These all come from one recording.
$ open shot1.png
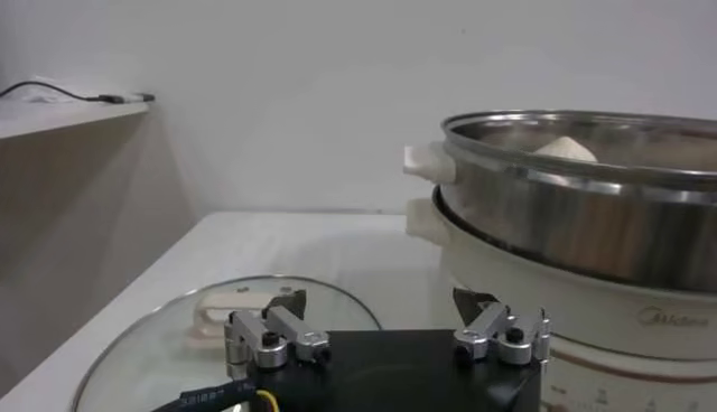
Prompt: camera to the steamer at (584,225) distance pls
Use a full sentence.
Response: The steamer at (584,225) sits 226mm from the camera.

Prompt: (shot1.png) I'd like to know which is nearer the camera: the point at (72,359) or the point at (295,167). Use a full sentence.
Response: Of the point at (72,359) and the point at (295,167), the shallower in depth is the point at (72,359).

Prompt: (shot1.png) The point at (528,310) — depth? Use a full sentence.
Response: Along the camera's viewing axis, the point at (528,310) is 270mm out.

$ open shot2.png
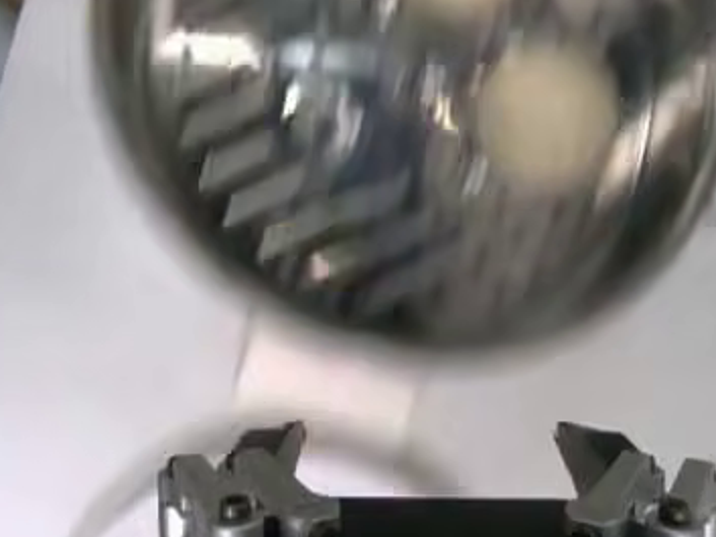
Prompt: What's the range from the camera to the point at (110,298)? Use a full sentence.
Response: Along the camera's viewing axis, the point at (110,298) is 470mm out.

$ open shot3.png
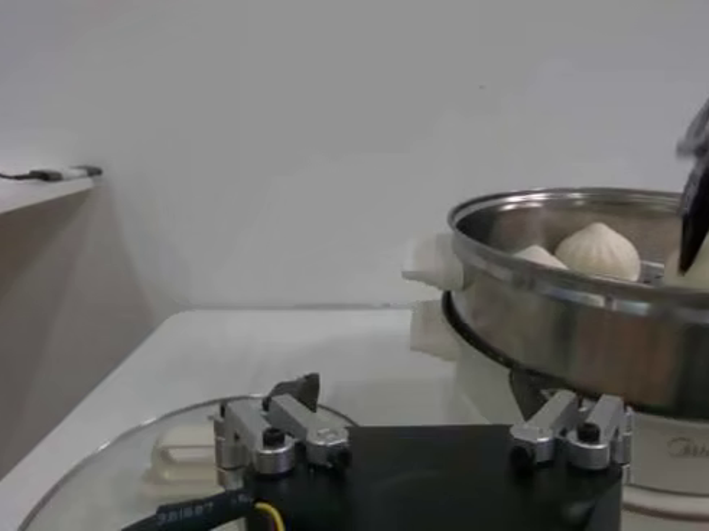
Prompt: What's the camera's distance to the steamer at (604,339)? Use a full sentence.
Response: As far as I can tell, the steamer at (604,339) is 243mm from the camera.

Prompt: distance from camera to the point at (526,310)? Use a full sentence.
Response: The camera is separated from the point at (526,310) by 273mm.

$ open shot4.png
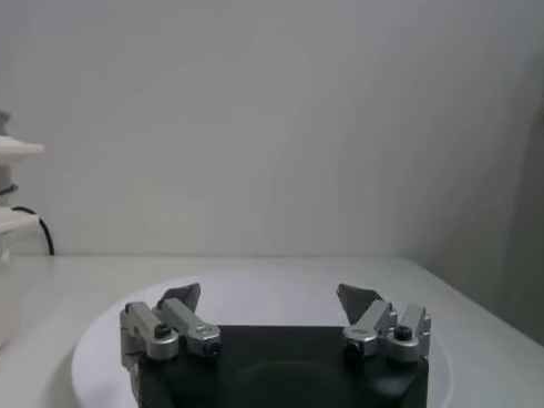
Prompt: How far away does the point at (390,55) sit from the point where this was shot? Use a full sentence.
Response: From where the picture was taken, the point at (390,55) is about 602mm away.

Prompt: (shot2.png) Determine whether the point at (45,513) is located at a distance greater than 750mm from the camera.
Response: No

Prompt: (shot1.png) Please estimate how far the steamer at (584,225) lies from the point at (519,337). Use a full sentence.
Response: The Euclidean distance from the steamer at (584,225) to the point at (519,337) measures 111mm.

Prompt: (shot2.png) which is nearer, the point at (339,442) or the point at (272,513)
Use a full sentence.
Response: Looking at the point at (339,442) and the point at (272,513), the camera sits closer to the point at (272,513).

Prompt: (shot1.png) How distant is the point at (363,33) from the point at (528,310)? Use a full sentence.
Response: Between the point at (528,310) and the point at (363,33), the distance is 510mm.

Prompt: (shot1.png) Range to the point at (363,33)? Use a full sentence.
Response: The distance from the camera to the point at (363,33) is 605mm.

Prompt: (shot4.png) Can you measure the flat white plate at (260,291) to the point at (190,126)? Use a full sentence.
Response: A string stretched from the flat white plate at (260,291) to the point at (190,126) would measure 306mm.

